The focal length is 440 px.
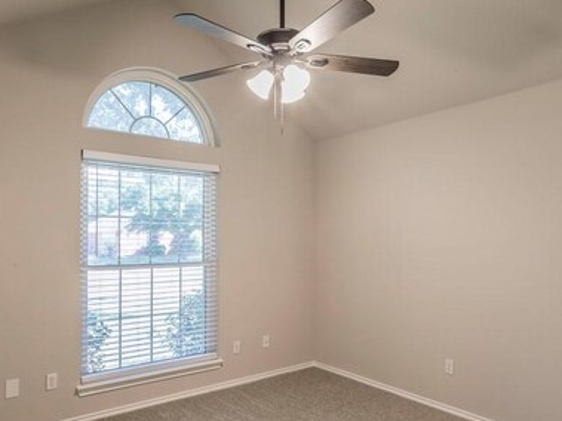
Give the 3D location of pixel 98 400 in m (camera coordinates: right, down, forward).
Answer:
(-1.42, 1.48, 3.32)

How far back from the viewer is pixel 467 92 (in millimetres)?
3477

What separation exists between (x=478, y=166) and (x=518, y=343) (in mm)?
1345

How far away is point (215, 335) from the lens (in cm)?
404

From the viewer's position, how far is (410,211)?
3977 mm

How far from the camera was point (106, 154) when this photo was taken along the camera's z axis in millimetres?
3407

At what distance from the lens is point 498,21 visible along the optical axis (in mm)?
2816

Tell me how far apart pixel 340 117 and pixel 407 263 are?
152cm

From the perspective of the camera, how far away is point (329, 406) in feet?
11.9

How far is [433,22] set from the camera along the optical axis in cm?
300

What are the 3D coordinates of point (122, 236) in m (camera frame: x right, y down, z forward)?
(-1.29, 0.21, 3.54)

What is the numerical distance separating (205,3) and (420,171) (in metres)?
2.31

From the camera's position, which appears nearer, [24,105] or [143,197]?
[24,105]

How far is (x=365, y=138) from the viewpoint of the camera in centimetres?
437

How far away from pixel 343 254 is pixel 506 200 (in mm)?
1666

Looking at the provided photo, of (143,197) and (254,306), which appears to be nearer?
(143,197)

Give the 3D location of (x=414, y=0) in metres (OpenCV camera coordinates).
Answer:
(0.84, -1.32, 2.89)

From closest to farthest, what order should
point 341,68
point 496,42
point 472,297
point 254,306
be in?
point 341,68
point 496,42
point 472,297
point 254,306

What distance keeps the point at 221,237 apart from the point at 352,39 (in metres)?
2.00

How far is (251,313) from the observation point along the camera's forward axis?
4.29 meters

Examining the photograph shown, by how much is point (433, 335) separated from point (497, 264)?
32.5 inches

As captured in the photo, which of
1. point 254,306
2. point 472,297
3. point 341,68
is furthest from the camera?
point 254,306
